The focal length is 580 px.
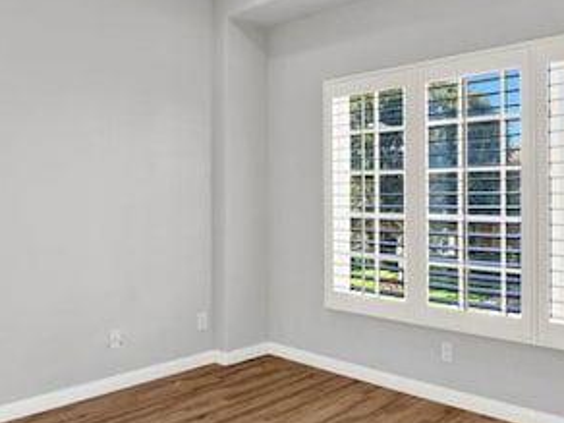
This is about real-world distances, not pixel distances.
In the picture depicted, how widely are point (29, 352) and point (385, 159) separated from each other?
2409 mm

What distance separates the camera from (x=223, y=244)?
431 cm

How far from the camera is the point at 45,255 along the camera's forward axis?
139 inches

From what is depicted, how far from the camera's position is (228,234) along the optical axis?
4302mm

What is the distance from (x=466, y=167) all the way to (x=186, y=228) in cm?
204

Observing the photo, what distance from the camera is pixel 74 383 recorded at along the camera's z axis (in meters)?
3.67

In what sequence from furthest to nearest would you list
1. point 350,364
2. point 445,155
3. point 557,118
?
point 350,364 → point 445,155 → point 557,118

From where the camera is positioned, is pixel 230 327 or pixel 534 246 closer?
pixel 534 246

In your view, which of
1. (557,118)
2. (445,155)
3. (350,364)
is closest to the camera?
(557,118)

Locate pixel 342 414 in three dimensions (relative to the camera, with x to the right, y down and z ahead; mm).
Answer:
(360, 1163, 3300)

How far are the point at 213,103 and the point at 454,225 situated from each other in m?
2.06

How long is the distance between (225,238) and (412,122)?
1.64m

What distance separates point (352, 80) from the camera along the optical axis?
12.5 feet

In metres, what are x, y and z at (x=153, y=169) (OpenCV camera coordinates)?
(-0.86, -0.29, 4.03)

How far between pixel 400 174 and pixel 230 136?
138cm

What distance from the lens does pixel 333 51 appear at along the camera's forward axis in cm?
401

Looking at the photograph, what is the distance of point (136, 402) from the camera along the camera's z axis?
3.62m

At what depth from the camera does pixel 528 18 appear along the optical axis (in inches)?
116

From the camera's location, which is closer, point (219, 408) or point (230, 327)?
point (219, 408)

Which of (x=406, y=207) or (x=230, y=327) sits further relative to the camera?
(x=230, y=327)

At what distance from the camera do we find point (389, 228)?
12.0 feet

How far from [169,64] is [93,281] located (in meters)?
1.55

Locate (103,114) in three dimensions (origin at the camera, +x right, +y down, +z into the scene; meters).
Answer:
(-1.11, -0.61, 3.76)
